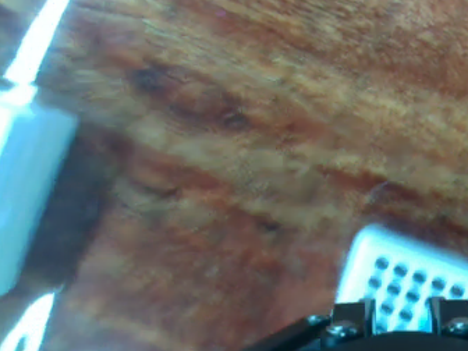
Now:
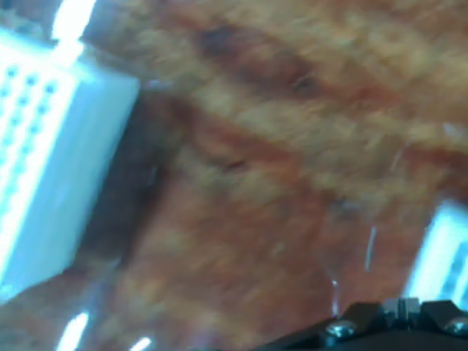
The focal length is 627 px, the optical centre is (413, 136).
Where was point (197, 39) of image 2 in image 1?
[130, 77]
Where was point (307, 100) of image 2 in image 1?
[238, 133]
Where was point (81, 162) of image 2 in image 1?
[19, 192]
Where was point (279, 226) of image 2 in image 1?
[210, 252]
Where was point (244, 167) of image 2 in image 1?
[178, 195]
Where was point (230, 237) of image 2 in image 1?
[163, 263]
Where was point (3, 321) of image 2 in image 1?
out of view
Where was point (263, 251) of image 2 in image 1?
[195, 276]
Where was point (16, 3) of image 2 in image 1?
out of view
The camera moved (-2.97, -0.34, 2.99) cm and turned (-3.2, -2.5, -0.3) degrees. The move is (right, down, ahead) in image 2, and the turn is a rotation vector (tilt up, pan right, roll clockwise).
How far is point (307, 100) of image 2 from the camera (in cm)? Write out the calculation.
Same point in image 1: (238, 133)
Lens distortion: small
Corrected for the turn = (238, 133) rotated by (3.2, 2.5, 0.3) degrees = (267, 97)
Parallax in x = 267 - 307 = -40 px
Pixels from centre = 267 - 413 = -146 px
Depth = (focal length * move right - pixels from centre * move ahead) / parallax = (627 * (-2.97) - (-146) * 2.99) / (-40) = (-1862.19 - (-436.54)) / (-40) = -1425.65 / (-40) = 35.6 cm
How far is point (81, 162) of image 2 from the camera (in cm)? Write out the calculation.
Same point in image 1: (19, 192)
Lens distortion: small
Corrected for the turn = (19, 192) rotated by (3.2, 2.5, 0.3) degrees = (57, 154)
Parallax in x = 57 - 81 = -24 px
Pixels from centre = 57 - 413 = -356 px
Depth = (focal length * move right - pixels from centre * move ahead) / parallax = (627 * (-2.97) - (-356) * 2.99) / (-24) = (-1862.19 - (-1064.44)) / (-24) = -797.75 / (-24) = 33.2 cm
